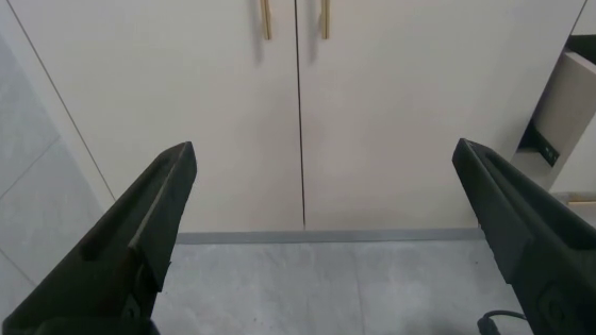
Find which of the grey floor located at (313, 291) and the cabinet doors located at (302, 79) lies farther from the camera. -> The grey floor
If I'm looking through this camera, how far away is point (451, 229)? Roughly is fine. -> 76 cm
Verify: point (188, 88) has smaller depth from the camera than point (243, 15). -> No
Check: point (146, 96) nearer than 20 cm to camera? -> No
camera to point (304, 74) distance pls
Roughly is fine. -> 53 cm
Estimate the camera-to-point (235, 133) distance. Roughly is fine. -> 61 cm
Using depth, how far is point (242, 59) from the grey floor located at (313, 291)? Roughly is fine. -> 53 cm
